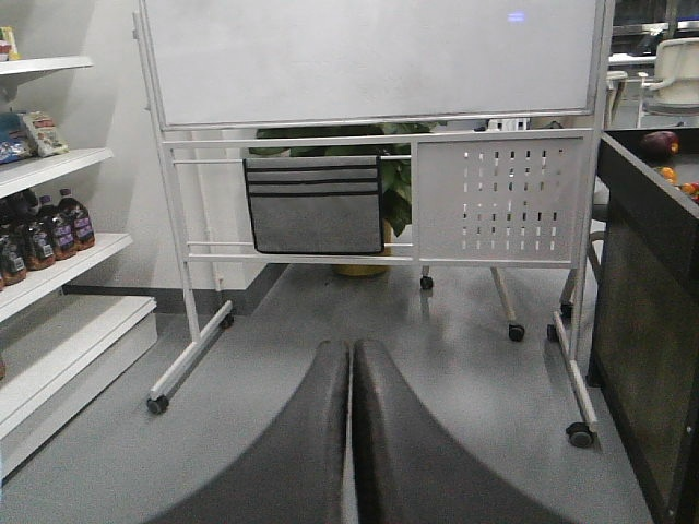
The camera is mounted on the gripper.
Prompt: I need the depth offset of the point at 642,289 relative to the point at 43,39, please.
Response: I'd say -0.65 metres.

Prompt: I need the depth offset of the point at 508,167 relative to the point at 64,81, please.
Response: I'd say -0.54 metres.

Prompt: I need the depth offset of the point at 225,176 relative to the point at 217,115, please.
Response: I'd say 0.46 metres.

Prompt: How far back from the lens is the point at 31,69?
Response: Maybe 1.51 metres.

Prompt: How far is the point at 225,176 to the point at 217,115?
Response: It comes to 0.48 metres.

